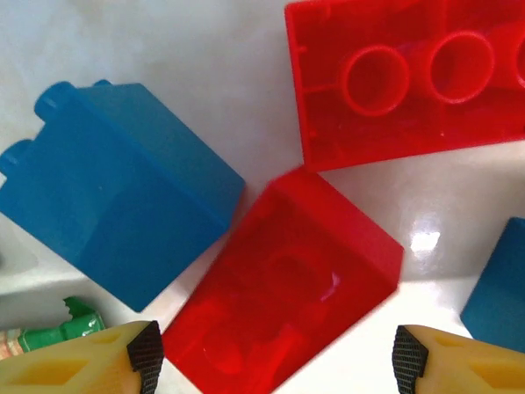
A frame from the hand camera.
(1) After a left-right mirror of this image, would the blue brick @ (114, 211) sit in the right or left half?
Solution: right
(2) A hand sweeping in sideways from the left side of the frame would come level with which one first, the red brick @ (281, 299) or the blue brick @ (114, 211)?
Solution: the blue brick
(3) If the screen darkens row by row starting at the bottom, which of the red brick @ (281, 299) or the blue brick @ (114, 211) goes dark first?
Solution: the red brick
